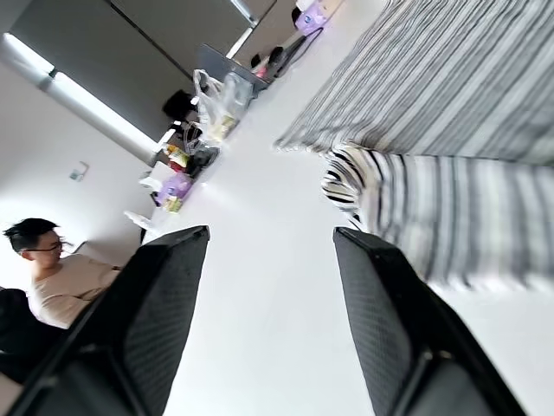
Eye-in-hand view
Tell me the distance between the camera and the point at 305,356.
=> 17.5 cm
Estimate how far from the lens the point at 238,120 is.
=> 97.9 cm
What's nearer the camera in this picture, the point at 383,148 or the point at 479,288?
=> the point at 479,288
